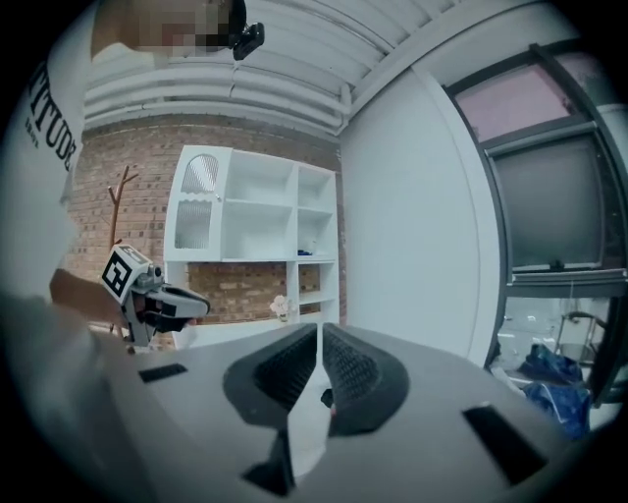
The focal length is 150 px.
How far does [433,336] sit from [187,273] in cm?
159.5

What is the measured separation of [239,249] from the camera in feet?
3.040

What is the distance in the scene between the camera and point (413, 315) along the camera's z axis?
77.5 cm

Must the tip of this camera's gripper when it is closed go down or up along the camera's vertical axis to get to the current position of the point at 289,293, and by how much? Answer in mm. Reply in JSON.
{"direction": "down", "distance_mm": 236}

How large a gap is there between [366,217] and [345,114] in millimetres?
1029

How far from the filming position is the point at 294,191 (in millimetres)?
893

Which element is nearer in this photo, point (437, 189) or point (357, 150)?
point (437, 189)

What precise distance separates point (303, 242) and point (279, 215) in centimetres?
26.9

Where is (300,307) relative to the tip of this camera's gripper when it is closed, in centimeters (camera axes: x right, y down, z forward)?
(-12.8, 40.9, 103.4)

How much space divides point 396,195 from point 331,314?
95.4cm

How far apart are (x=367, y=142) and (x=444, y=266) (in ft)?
3.855

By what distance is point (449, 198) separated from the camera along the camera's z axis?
60.7cm

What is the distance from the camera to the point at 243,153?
2.474 feet

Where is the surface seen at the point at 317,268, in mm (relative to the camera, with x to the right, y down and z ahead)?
(0, 155, 1252)

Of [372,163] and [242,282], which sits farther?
[372,163]

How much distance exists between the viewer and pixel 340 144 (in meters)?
1.484

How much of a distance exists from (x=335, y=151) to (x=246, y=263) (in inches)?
57.55

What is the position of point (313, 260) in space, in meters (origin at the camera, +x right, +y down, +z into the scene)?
(-0.025, 0.064, 0.913)

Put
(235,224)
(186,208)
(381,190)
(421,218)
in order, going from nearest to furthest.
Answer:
1. (186,208)
2. (421,218)
3. (235,224)
4. (381,190)

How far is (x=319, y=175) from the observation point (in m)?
1.031

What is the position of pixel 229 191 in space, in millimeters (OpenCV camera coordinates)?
(-566, -381, 830)

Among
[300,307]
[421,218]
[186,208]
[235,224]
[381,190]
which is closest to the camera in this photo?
[186,208]

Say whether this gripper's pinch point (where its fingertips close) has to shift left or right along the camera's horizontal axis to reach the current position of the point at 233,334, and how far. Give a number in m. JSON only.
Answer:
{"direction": "left", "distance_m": 0.522}

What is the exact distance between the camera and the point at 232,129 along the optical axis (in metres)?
0.978

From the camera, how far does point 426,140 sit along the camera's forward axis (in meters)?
0.671

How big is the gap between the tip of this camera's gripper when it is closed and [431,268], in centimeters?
88.1

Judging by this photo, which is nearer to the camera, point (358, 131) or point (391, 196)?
point (391, 196)
